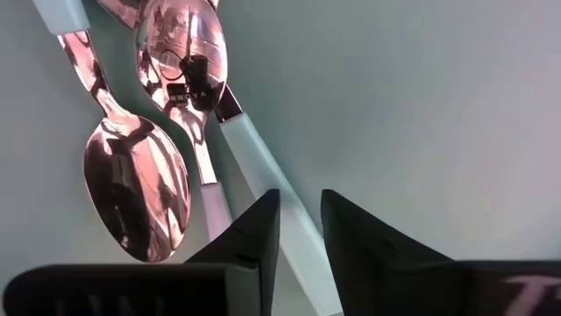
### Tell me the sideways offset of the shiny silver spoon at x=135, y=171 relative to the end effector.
Left 6 centimeters.

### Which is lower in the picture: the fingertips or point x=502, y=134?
The fingertips.

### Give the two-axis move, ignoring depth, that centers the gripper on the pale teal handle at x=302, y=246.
Left 0 centimeters / down 2 centimeters.

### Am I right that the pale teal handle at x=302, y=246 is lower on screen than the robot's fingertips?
Yes.

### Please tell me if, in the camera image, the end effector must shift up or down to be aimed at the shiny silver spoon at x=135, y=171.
Up.

